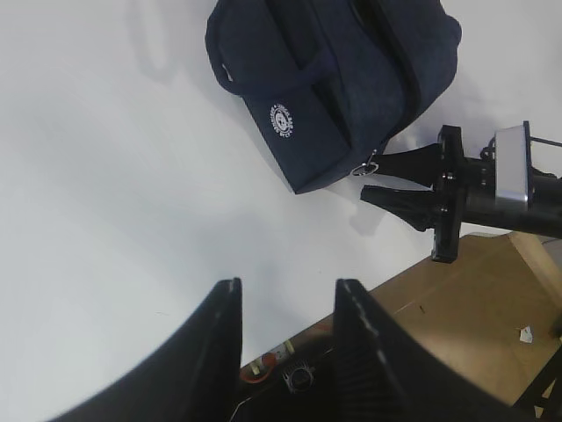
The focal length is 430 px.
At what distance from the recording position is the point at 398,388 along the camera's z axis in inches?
2.73

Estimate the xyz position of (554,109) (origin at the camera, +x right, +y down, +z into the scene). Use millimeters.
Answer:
(381, -122, 608)

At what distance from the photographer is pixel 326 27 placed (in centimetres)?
31.5

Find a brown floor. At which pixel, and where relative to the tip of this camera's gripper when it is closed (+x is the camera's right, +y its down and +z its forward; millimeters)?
(474, 308), offset (592, 307, 1219)

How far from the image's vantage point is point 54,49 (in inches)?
18.12

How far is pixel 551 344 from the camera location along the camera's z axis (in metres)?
1.360

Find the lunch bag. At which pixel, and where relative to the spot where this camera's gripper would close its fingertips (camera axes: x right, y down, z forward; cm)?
[334, 78], offset (3.6, -12.2, 19.8)

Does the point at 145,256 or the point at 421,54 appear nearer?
the point at 421,54

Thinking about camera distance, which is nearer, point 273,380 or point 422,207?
point 422,207

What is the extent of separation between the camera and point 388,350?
8.2 cm

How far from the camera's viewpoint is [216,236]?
0.450 meters

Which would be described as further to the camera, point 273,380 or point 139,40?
point 273,380

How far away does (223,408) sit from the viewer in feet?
0.303

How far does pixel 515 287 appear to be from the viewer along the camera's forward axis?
1.389 m

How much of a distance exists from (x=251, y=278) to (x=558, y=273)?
1.331 metres

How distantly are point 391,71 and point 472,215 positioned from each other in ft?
0.445

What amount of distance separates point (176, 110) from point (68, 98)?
0.108 metres

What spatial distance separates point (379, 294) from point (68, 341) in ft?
3.335

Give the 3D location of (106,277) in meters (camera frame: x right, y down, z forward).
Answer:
(-0.166, 0.077, 0.414)
